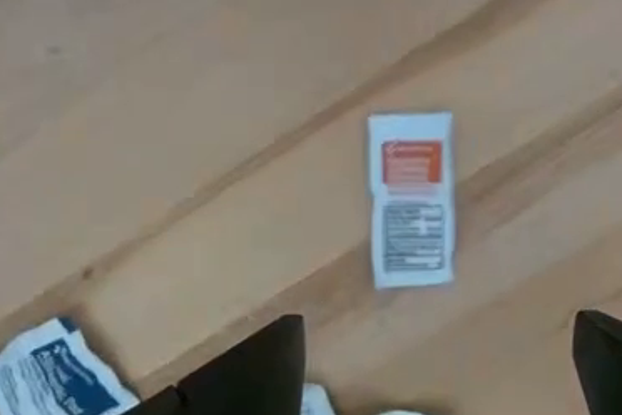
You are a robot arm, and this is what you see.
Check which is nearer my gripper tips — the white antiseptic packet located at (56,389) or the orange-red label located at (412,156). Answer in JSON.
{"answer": "orange-red label"}
